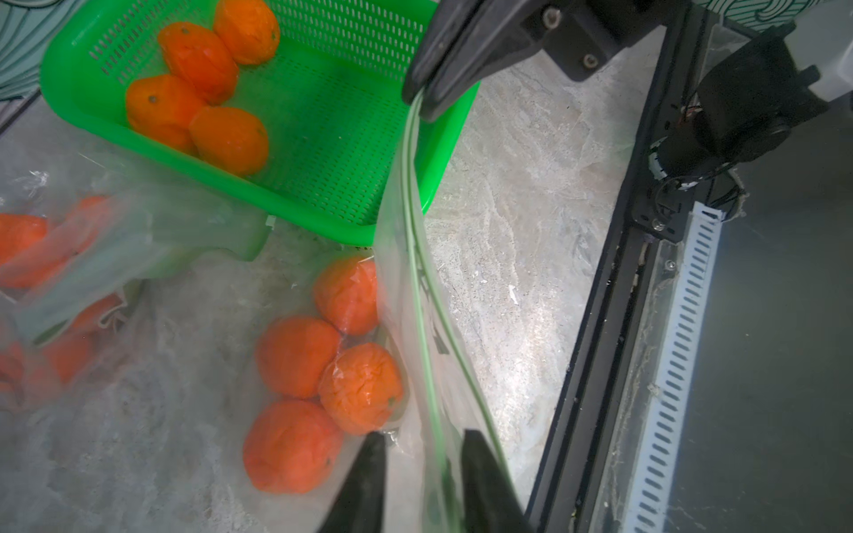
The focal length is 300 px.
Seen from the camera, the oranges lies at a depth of twenty-six centimetres.
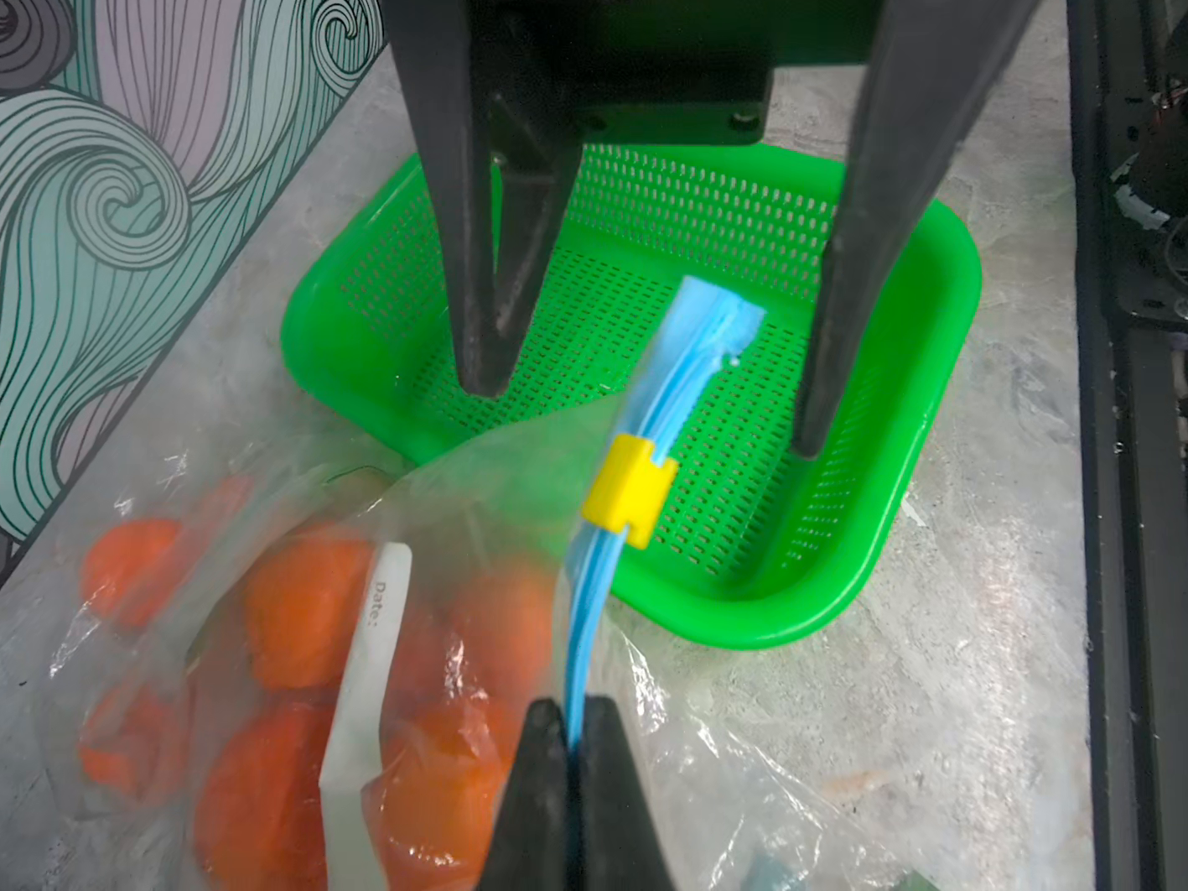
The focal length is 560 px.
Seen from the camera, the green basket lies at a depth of twenty-seven centimetres.
